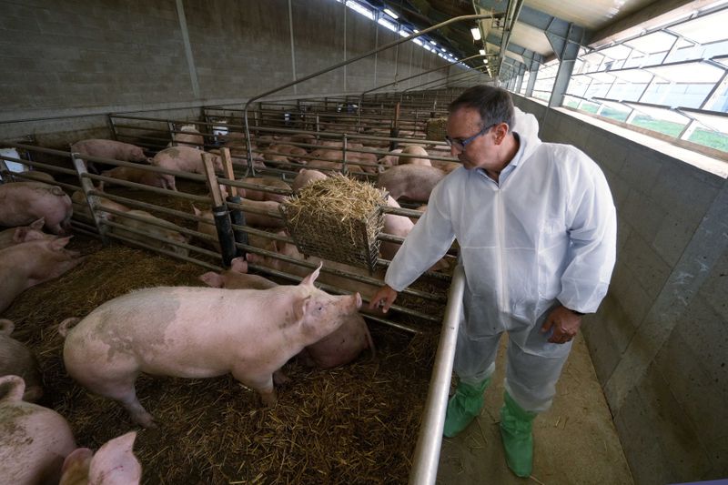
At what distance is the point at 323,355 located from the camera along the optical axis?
2668 millimetres

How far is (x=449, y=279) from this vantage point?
265cm

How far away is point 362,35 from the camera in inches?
808

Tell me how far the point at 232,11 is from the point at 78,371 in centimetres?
1360

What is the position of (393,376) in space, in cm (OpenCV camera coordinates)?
(25, 113, 270)

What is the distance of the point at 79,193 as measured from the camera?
16.8ft

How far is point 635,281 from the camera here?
2.71m

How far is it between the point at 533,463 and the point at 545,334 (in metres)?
1.08

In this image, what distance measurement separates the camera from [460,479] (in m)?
2.19

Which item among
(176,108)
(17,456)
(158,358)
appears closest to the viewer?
(17,456)

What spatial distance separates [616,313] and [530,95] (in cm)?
2051

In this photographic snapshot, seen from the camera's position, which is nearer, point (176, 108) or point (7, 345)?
point (7, 345)

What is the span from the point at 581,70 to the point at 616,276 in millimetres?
9925

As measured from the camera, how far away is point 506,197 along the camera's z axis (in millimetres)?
1644

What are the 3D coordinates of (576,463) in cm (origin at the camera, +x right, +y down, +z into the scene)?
(153, 159, 229)

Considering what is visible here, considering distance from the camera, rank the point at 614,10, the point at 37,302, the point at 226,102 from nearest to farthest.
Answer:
1. the point at 37,302
2. the point at 614,10
3. the point at 226,102

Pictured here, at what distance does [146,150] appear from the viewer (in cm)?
825

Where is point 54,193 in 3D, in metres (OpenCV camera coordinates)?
(-4.52, -0.72, 4.64)

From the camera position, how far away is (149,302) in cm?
218

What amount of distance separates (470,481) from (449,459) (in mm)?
178

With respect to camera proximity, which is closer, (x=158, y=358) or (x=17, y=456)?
(x=17, y=456)

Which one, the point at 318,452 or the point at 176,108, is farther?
the point at 176,108

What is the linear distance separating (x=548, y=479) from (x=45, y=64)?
11121mm
